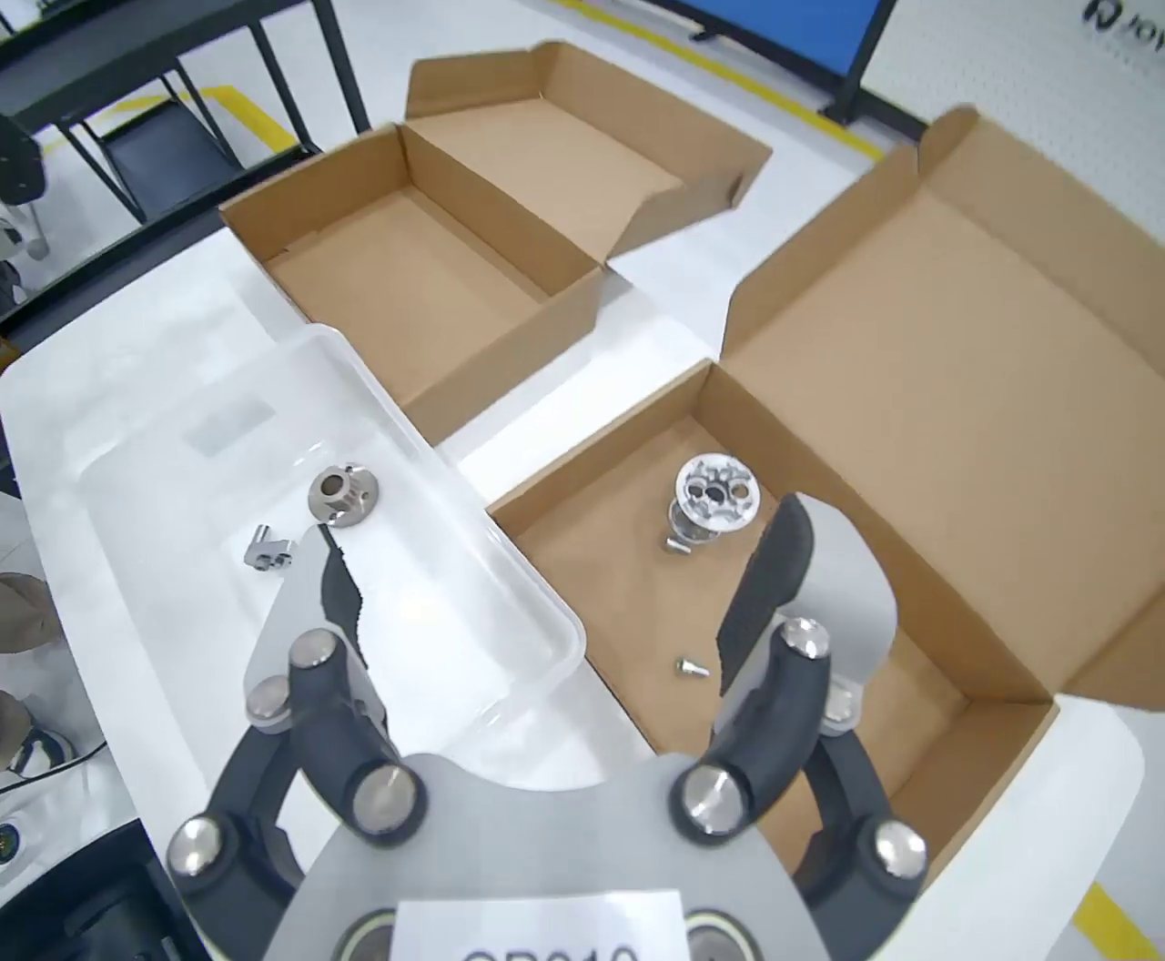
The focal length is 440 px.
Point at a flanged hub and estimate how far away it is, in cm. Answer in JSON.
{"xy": [340, 494], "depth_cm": 33.4}
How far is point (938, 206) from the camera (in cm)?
28.5
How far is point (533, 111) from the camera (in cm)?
49.1
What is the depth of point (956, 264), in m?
0.277
